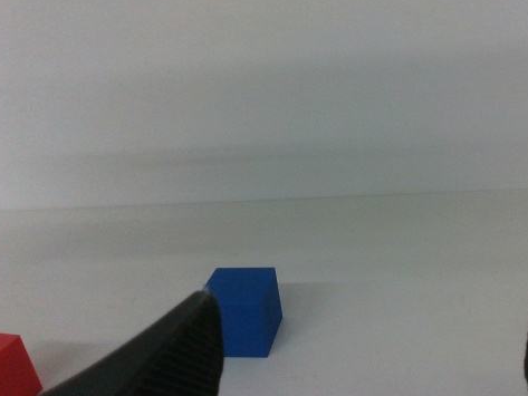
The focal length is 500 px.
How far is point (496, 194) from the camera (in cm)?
63.9
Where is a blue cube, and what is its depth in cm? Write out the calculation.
Pixel: (245, 310)
Opposite edges: (243, 267), (245, 358)
Apparent size = √((245 - 243)² + (358 - 267)²) = 91 px
True size ≈ 7.0 cm
Distance from the camera = focal length × true size / apparent size = 500 × 7.0 / 91 = 38.5 cm
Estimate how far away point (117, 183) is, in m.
0.678
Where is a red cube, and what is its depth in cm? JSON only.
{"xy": [11, 363], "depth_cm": 34.4}
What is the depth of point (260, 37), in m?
0.585
